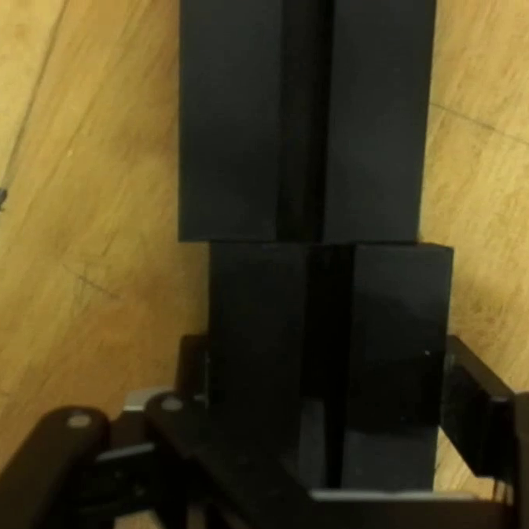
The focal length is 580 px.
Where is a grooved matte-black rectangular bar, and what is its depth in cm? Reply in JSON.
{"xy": [384, 28], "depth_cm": 13.6}
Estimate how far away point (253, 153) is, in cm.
13.8
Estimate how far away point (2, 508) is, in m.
0.090
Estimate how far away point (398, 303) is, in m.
0.144
